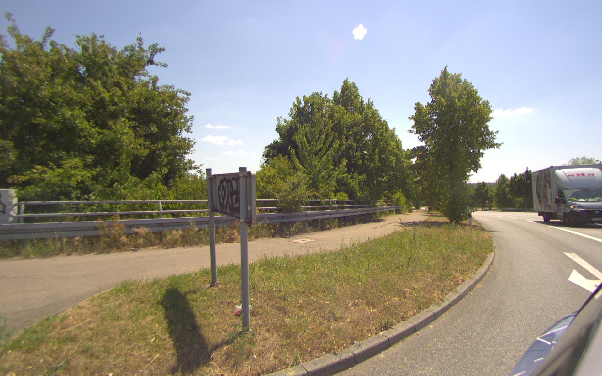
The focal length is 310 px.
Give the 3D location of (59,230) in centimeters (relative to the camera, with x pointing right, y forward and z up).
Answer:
(-506, 664, -94)

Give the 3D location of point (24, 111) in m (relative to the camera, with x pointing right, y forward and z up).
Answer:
(-7.11, 8.13, 1.84)

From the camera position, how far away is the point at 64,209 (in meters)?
7.25

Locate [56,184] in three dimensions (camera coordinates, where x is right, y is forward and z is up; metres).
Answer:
(-5.79, 7.50, -0.01)

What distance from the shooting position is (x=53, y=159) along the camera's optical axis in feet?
26.1

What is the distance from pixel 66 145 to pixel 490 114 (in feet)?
58.9

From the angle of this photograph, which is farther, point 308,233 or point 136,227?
point 308,233

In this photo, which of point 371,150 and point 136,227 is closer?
point 136,227

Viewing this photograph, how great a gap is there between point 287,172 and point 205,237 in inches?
202

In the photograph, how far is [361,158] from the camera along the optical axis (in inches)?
703

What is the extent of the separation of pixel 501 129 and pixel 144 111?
16831 mm

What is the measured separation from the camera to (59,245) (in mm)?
6594

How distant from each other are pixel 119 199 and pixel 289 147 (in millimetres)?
9273

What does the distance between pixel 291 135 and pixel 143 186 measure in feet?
30.2

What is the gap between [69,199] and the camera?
26.1ft

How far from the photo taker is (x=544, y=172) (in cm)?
1984

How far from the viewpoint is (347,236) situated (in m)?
9.99

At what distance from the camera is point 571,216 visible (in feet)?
53.8

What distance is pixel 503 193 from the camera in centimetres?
7483

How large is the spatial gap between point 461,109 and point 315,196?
907 centimetres

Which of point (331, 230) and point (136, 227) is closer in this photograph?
point (136, 227)

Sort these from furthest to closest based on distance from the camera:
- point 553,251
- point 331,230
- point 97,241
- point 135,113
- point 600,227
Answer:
point 600,227, point 331,230, point 135,113, point 553,251, point 97,241

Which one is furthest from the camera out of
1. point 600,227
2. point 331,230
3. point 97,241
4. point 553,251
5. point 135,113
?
point 600,227
